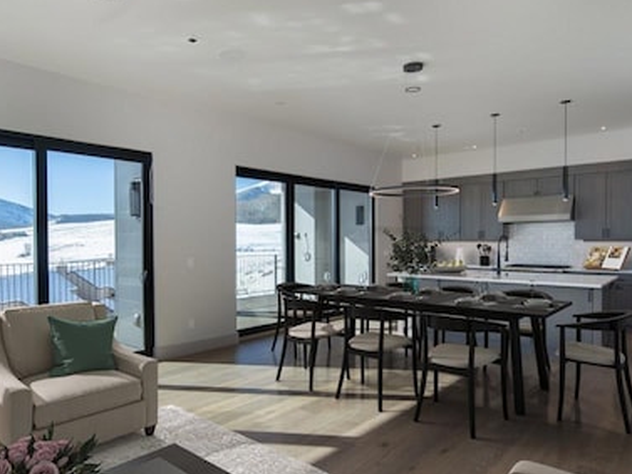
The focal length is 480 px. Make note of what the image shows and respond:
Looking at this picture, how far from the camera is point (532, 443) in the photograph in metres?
3.31

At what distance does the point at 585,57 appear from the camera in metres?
4.51

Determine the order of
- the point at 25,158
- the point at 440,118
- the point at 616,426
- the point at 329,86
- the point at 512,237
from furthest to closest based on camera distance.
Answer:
the point at 512,237 → the point at 440,118 → the point at 329,86 → the point at 25,158 → the point at 616,426

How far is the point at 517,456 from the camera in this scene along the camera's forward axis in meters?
3.11

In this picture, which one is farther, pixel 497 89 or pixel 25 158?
pixel 497 89

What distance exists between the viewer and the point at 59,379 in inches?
120

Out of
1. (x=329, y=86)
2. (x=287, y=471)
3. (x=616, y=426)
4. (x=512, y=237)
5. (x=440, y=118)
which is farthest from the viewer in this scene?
(x=512, y=237)

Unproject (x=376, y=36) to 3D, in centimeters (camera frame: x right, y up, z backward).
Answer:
(45, 157, -389)

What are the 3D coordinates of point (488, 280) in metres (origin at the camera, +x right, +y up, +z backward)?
(2.09, -0.54, -6.13)

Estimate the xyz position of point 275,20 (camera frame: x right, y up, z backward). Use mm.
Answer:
(-307, 1571, -3566)

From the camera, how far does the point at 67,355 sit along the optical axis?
3188mm

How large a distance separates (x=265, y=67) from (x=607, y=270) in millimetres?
5992

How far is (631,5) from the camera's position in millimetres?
3539

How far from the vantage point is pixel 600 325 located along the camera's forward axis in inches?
146

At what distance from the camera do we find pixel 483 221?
8.88m

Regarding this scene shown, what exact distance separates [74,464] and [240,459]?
5.20 feet

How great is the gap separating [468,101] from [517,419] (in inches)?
141

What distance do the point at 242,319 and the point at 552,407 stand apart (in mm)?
3899

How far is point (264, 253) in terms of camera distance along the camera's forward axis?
6877mm

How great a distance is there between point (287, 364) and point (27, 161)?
3294 mm

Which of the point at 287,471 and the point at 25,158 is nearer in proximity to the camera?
the point at 287,471

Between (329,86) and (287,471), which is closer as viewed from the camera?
(287,471)

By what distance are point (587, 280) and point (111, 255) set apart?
210 inches
